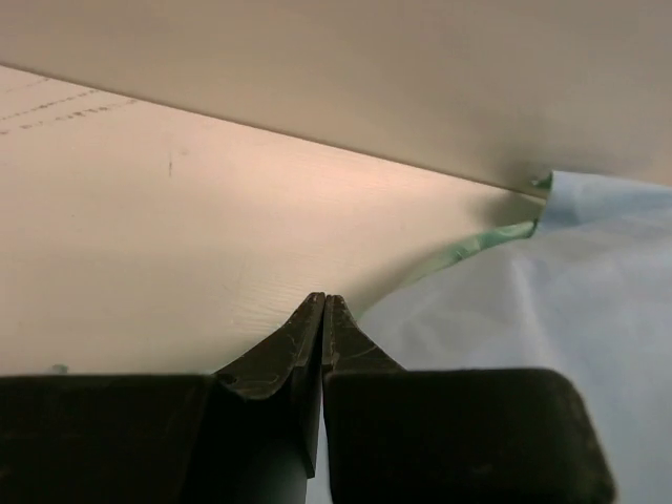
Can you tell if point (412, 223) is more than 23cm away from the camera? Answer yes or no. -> Yes.
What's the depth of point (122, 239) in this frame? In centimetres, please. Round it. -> 38cm.
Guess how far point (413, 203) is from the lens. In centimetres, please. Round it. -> 49cm.
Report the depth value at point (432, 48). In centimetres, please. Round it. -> 33cm.
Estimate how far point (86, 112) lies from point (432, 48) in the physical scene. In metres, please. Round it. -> 0.33m.
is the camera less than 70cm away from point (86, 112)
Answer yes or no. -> Yes.
